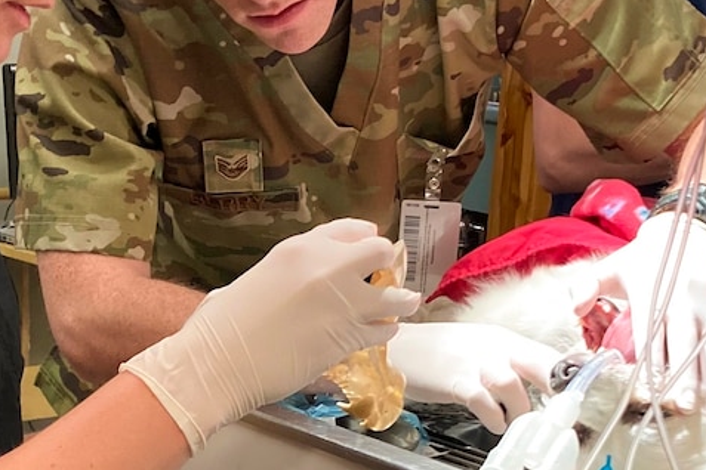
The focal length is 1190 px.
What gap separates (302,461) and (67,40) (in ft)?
1.83

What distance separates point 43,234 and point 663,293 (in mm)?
603

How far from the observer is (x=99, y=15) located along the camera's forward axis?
4.07ft

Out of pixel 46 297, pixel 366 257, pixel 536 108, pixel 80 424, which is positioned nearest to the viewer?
pixel 80 424

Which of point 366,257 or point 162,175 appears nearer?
point 366,257

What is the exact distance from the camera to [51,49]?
122 centimetres

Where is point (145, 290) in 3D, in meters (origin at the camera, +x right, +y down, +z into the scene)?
(-0.19, 0.05, 1.11)

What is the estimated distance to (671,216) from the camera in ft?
3.53

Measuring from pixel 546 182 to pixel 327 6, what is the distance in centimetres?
64

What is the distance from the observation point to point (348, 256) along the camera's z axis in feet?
2.86

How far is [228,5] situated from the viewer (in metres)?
1.17

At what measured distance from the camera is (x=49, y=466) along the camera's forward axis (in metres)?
0.71

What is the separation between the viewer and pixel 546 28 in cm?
135

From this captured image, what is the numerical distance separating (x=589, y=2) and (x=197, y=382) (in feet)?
2.46

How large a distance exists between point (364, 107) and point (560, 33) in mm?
236

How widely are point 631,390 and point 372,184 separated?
24.6 inches

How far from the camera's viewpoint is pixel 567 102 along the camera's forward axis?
1395 millimetres

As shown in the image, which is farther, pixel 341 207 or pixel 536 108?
pixel 536 108

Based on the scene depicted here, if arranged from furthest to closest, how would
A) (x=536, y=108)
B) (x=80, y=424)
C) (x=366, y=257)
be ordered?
(x=536, y=108) > (x=366, y=257) > (x=80, y=424)

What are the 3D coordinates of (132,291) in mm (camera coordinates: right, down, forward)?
(-208, 53, 1114)

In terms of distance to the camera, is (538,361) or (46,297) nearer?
(538,361)

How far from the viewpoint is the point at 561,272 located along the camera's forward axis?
3.61 ft

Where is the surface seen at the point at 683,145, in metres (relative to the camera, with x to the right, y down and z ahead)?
(0.37, -0.10, 1.34)
